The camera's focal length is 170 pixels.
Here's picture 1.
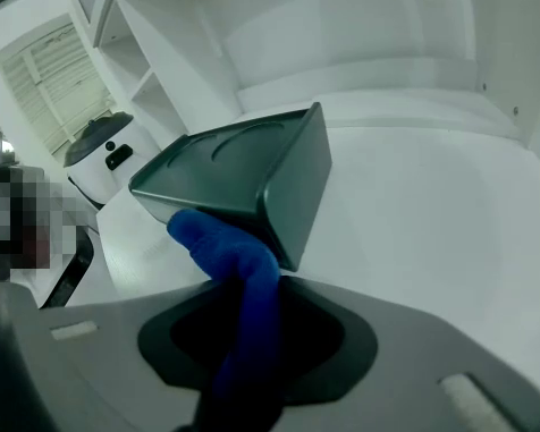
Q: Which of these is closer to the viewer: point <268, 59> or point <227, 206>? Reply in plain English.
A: Looks like point <227, 206>.
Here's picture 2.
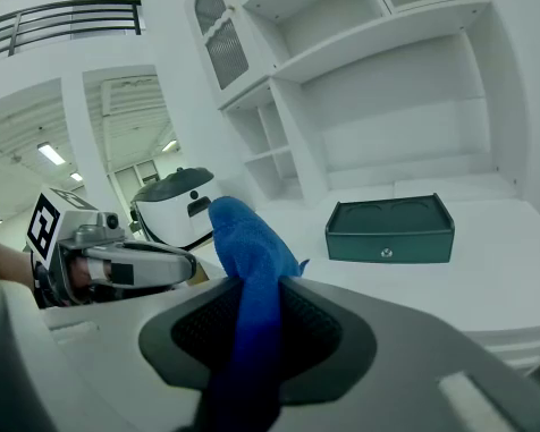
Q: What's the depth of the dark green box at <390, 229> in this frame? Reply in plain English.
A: Its depth is about 11.4 inches.
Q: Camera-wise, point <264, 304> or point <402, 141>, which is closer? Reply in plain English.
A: It's point <264, 304>.
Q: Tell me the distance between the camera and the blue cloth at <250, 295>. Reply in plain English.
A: I'd estimate 4.0 inches.
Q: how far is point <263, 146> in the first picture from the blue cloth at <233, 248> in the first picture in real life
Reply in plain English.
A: Estimated: 3.6 inches.
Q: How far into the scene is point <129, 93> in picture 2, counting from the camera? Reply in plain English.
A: I'd estimate 63.0 inches.
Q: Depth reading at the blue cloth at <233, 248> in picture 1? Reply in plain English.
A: I'd estimate 4.1 inches.
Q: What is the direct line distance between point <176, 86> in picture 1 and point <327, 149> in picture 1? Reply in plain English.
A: Best guess: 17.4 inches.
